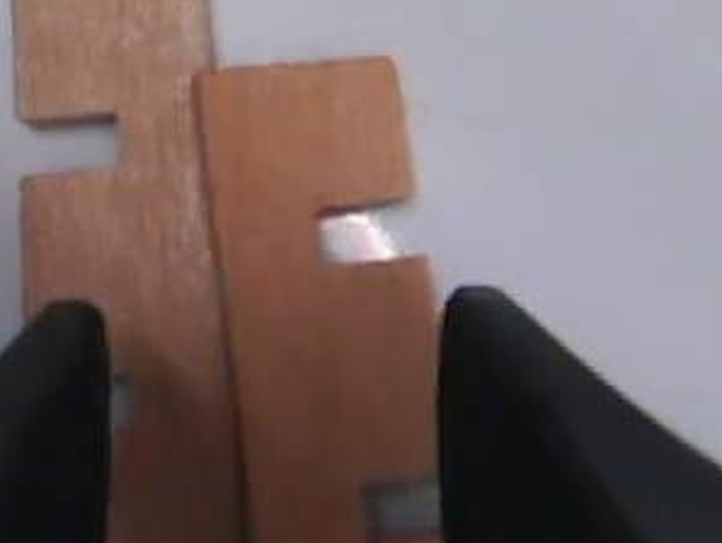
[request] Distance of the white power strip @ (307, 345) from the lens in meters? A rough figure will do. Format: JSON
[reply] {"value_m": null}
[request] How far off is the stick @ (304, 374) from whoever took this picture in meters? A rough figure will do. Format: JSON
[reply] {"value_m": 0.15}
